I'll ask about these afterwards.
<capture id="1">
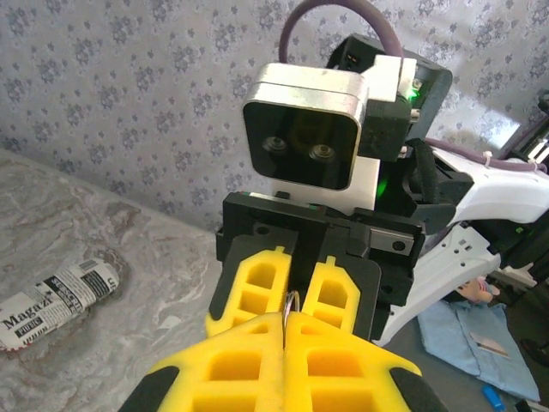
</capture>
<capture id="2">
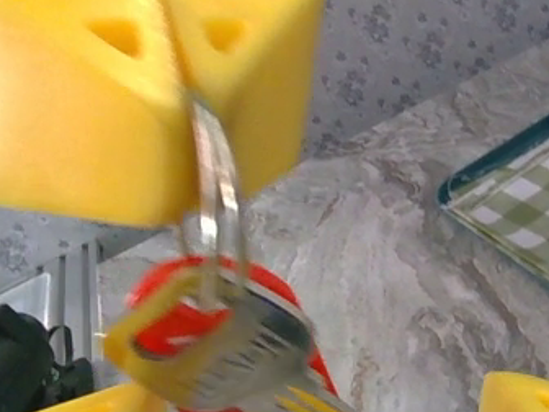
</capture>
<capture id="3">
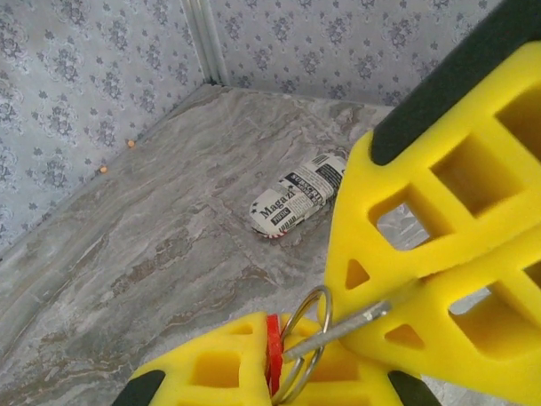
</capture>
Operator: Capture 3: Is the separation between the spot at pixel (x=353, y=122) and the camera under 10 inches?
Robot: no
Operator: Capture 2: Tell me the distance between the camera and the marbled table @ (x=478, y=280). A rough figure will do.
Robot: 20 inches
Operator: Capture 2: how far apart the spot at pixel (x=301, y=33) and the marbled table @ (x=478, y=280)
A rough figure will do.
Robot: 19 inches
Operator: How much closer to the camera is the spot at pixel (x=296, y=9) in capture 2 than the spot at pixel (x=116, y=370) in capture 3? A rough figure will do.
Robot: 11 inches
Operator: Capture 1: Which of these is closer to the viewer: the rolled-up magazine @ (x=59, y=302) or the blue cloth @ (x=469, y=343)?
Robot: the rolled-up magazine
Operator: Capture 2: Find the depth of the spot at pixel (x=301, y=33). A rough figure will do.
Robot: 3 inches
